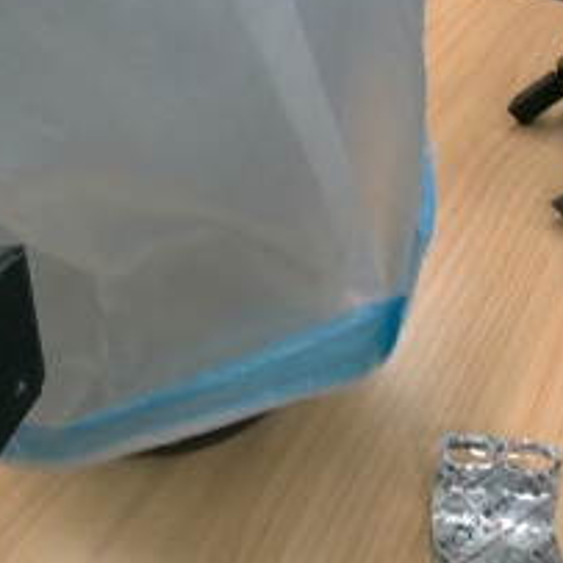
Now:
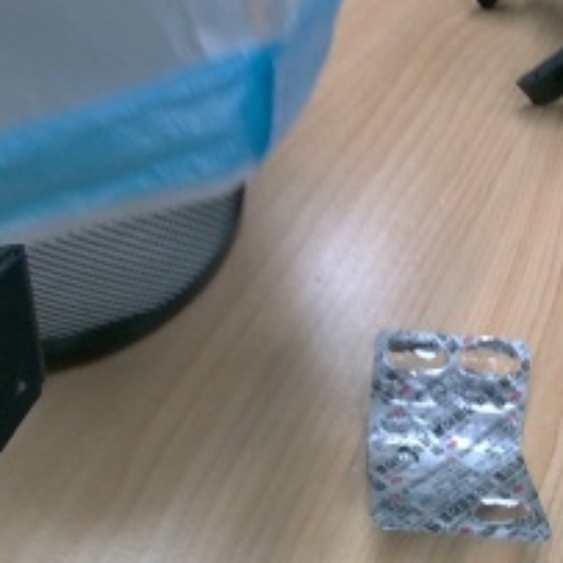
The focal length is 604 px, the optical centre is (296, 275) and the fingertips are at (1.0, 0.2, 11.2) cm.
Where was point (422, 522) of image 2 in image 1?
out of view
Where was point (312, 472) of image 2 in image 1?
[388, 541]
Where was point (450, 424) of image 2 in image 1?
[496, 508]
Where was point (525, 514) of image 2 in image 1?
out of view
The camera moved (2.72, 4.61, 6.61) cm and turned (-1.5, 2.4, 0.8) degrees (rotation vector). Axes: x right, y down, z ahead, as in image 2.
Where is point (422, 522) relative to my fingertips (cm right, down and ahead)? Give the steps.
In image 1: out of view, so can't triangulate
Estimated depth ≈ 18.9 cm
Right of the camera = (x - centre x) × depth / focal length = (422 - 296) × 18.9 / 604 = 3.9 cm
Down from the camera = (y - centre y) × depth / focal length = (522 - 275) × 18.9 / 604 = 7.7 cm
Offset = (right, down, depth) - fingertips = (3.9, 7.7, 18.9) - (1.0, 0.2, 11.2) = (2.9, 7.5, 7.7) cm
Would the fingertips close on that exact spot? no
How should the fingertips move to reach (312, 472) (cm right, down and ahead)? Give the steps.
In image 1: (388, 541)
Lens distortion: small
Corrected for the turn = (388, 541) rotated by (1.5, -2.4, -0.8) degrees = (365, 520)
Shift in x = 365 - 312 = 53 px
Pixels from centre = 365 - 296 = 69 px
Depth = (focal length × move right - pixels from centre × move ahead) / shift = (604 × 2.72 - 69 × 6.61) / 53 = (1642.88 - 456.09) / 53 = 1186.79 / 53 = 22.4 cm
Right of the camera = (x - centre x) × depth / focal length = (312 - 296) × 22.4 / 604 = 0.6 cm
Down from the camera = (y - centre y) × depth / focal length = (472 - 275) × 22.4 / 604 = 7.3 cm
Offset = (right, down, depth) - fingertips = (0.6, 7.3, 22.4) - (1.0, 0.2, 11.2) = (-0.4, 7.1, 11.2) cm
Would the fingertips close on that exact spot? no
